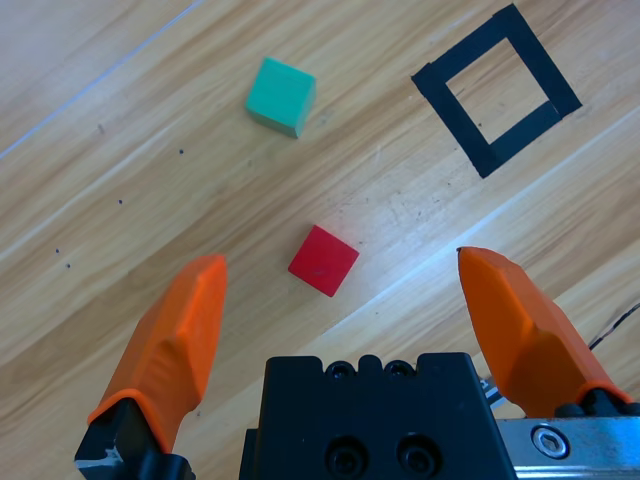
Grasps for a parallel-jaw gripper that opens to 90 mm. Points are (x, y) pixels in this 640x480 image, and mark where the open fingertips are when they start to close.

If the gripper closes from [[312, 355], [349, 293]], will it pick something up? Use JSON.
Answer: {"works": false, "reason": "slips"}

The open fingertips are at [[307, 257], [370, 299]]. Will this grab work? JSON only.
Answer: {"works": false, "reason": "finger_hits_object"}

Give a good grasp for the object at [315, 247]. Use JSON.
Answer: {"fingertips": [[291, 237], [355, 278]]}

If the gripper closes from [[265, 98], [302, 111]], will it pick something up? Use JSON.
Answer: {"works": false, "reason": "too_narrow"}

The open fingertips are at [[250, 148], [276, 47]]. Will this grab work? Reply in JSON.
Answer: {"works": true}

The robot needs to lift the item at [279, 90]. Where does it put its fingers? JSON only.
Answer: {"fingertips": [[247, 89], [320, 120]]}

